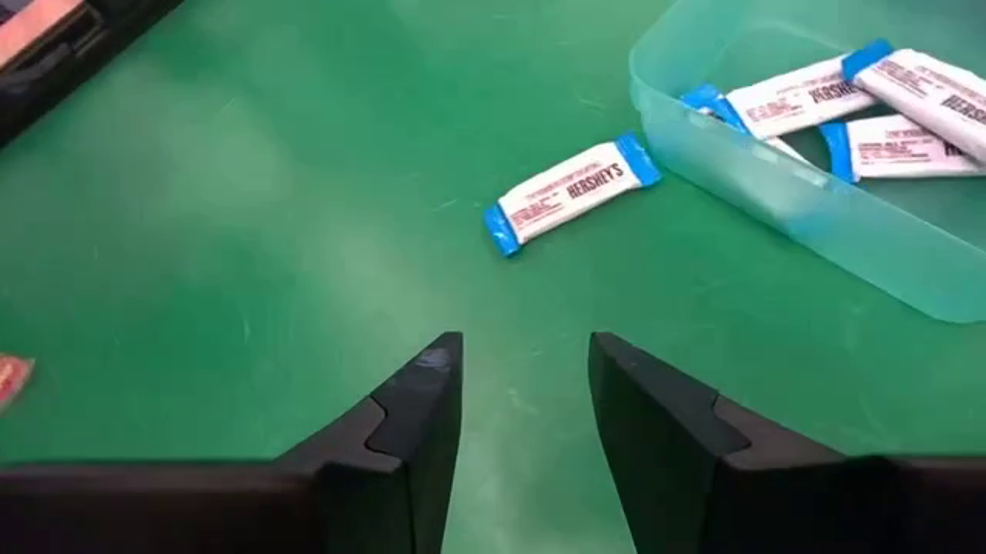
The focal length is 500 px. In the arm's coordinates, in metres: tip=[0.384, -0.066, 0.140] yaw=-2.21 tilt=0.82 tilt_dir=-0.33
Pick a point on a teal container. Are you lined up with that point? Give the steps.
Teal container: pixel (898, 230)
Going straight down, the gripper lands at: (606, 432)
Gap right in the picture ≈ 0.115 m
Gap up in the picture ≈ 0.060 m
Picture right, in the arm's axes = (cos(yaw), sin(yaw)) = (cos(-2.21), sin(-2.21)) = (-0.597, -0.803)
Picture up, in the arm's axes = (-sin(yaw), cos(yaw)) = (0.803, -0.597)
Move = gap right * picture right + gap up * picture up = 0.115 * (-0.597, -0.803) + 0.060 * (0.803, -0.597) = (-0.020, -0.128) m
New position = tip + move = (0.384, -0.066) + (-0.020, -0.128) = (0.364, -0.194) m
Distance to move = sqrt((-0.020)^2 + (-0.128)^2) = 0.130 m
Lined up (within 0.02 m)? 0.130 >= 0.02, so no
